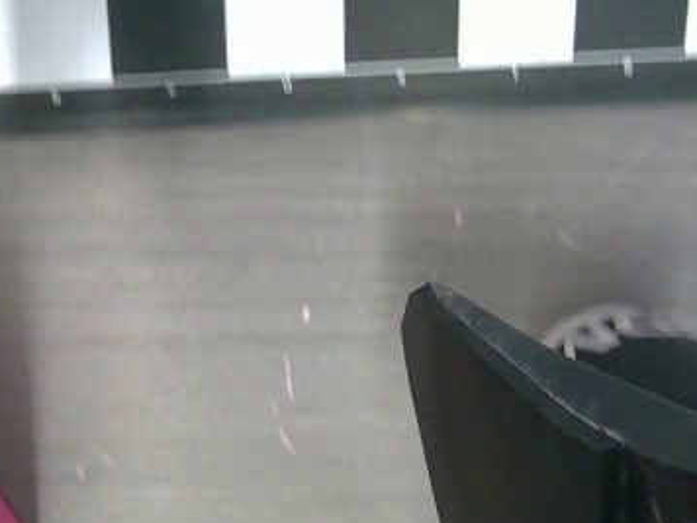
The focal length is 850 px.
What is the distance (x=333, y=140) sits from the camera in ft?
0.947

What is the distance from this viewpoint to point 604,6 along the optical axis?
27.0 cm

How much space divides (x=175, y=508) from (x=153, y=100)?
16.0cm

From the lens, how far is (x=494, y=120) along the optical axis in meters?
0.297

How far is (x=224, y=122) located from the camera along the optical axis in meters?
0.280

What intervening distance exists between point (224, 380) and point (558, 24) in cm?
16.5

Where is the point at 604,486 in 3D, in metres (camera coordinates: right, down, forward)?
(0.023, 0.020, 0.083)

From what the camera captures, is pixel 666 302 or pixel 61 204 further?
pixel 666 302

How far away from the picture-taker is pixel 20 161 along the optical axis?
10.66 inches

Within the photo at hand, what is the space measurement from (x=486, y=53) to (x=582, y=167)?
63 millimetres

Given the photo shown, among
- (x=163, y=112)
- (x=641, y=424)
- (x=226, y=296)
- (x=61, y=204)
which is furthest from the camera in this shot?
(x=226, y=296)

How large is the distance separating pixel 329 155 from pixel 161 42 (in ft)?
0.235

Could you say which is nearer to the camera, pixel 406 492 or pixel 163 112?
pixel 163 112

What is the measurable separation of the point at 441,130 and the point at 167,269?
106 mm

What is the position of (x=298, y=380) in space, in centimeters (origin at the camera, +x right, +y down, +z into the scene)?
(-1.9, 4.3, 31.5)

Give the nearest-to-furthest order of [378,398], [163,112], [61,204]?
[163,112] → [61,204] → [378,398]

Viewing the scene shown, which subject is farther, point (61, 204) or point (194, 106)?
point (61, 204)

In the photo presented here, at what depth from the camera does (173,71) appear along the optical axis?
0.252m

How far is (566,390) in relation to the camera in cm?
10.1

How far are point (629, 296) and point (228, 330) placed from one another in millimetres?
146

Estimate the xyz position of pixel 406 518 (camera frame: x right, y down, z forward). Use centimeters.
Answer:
(2.0, 9.8, 34.2)

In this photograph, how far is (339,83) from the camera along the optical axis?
0.262m

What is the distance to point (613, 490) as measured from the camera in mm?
82
